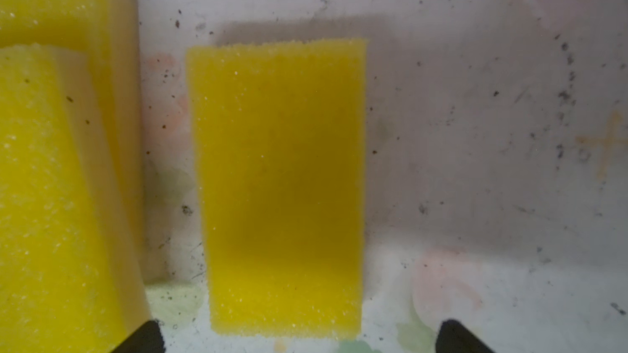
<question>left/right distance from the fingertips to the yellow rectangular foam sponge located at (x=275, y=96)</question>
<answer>1.0 centimeters left.</answer>
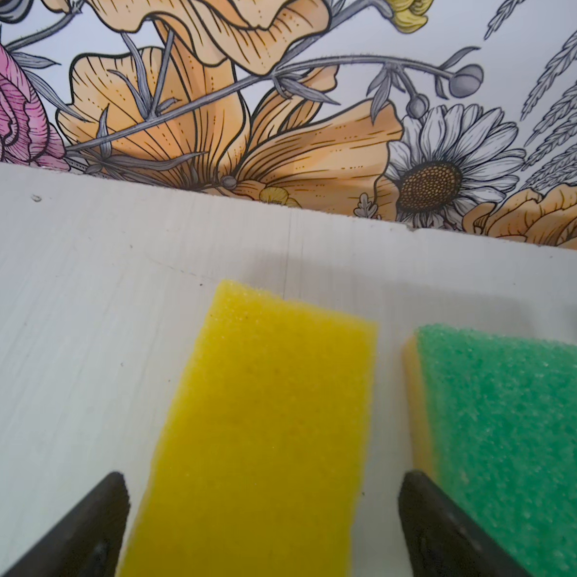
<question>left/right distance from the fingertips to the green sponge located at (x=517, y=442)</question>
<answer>8.5 centimeters right.</answer>
